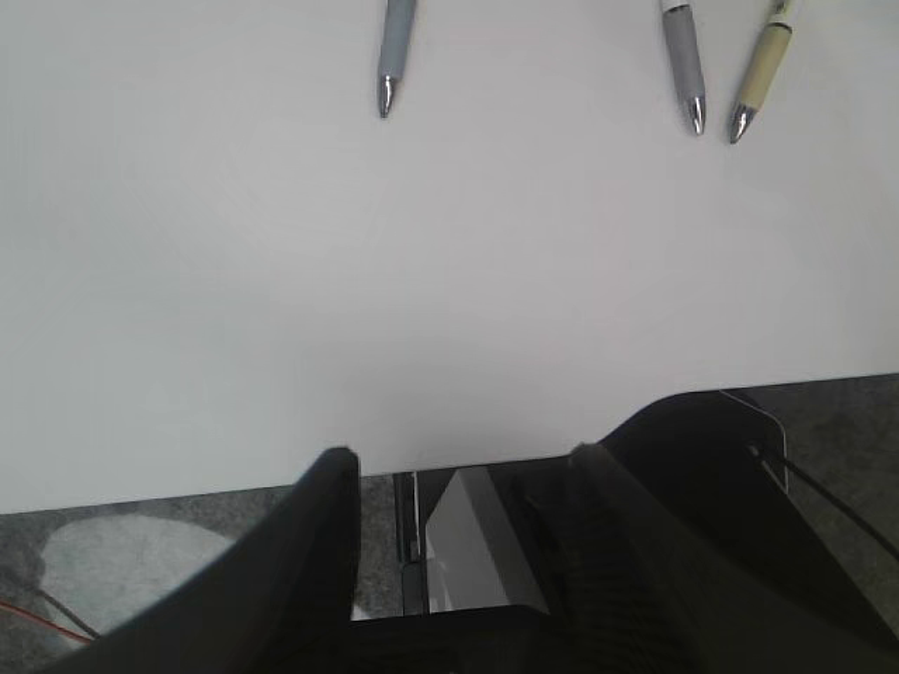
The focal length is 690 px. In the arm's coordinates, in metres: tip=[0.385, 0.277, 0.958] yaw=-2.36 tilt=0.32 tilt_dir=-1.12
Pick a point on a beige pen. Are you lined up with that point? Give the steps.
Beige pen: at (773, 45)
Where the gripper would land: (411, 359)
Error right in the image ≈ 0.159 m
Error up in the image ≈ 0.141 m
Image right, in the arm's axes = (cos(yaw), sin(yaw)) = (cos(-2.36), sin(-2.36)) = (-0.710, -0.704)
Image up, in the arm's axes = (-sin(yaw), cos(yaw)) = (0.704, -0.710)
Move = error right × image right + error up × image up = 0.159 × (-0.710, -0.704) + 0.141 × (0.704, -0.710) = (-0.014, -0.212) m
Target = tip + move = (0.385, 0.277) + (-0.014, -0.212) = (0.371, 0.065) m
Length of the move = √((-0.014)² + (-0.212)²) = 0.212 m
Lined up (within 0.02 m)? 0.212 ≥ 0.02, so no
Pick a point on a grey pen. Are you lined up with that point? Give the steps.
Grey pen: at (395, 35)
Where the gripper would land: (411, 359)
Error right in the image ≈ -0.008 m
Error up in the image ≈ 0.138 m
Image right, in the arm's axes = (cos(yaw), sin(yaw)) = (cos(-2.36), sin(-2.36)) = (-0.710, -0.704)
Image up, in the arm's axes = (-sin(yaw), cos(yaw)) = (0.704, -0.710)
Move = error right × image right + error up × image up = -0.008 × (-0.710, -0.704) + 0.138 × (0.704, -0.710) = (0.103, -0.092) m
Target = tip + move = (0.385, 0.277) + (0.103, -0.092) = (0.488, 0.185) m
Length of the move = √(0.103² + (-0.092)²) = 0.138 m
Lined up (within 0.02 m)? 0.138 ≥ 0.02, so no
